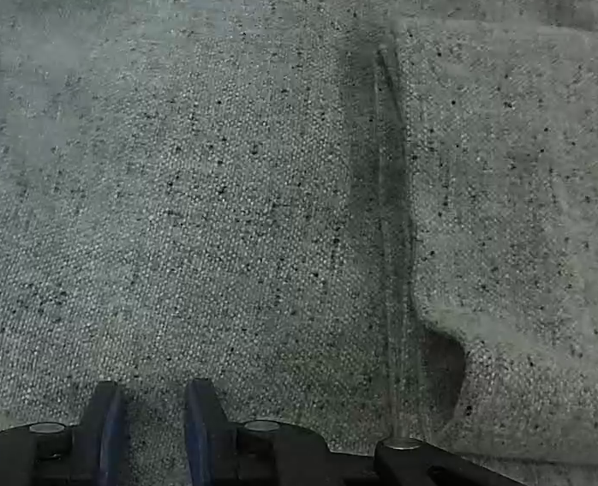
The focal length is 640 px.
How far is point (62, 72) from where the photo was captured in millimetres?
150

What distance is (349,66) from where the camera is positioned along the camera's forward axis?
6.25 inches

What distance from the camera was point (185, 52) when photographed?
0.156m

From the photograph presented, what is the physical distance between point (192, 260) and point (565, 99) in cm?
11.3

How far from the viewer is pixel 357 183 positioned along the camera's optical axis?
0.475 feet

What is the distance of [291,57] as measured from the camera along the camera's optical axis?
158 millimetres

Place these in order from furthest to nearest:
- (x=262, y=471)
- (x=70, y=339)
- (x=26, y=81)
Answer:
1. (x=26, y=81)
2. (x=70, y=339)
3. (x=262, y=471)

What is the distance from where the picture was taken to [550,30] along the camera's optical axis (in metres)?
0.173

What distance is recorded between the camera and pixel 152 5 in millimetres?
162

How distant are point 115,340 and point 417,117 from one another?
0.283 ft

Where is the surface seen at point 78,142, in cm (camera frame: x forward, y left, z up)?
(14.2, 5.1, 2.4)

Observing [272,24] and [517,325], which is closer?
[517,325]

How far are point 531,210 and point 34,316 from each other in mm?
117

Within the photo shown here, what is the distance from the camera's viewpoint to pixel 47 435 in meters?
0.086

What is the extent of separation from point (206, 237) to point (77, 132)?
0.041 metres

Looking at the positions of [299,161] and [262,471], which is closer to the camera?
[262,471]

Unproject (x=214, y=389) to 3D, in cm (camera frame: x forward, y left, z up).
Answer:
(11.6, 1.5, -2.7)
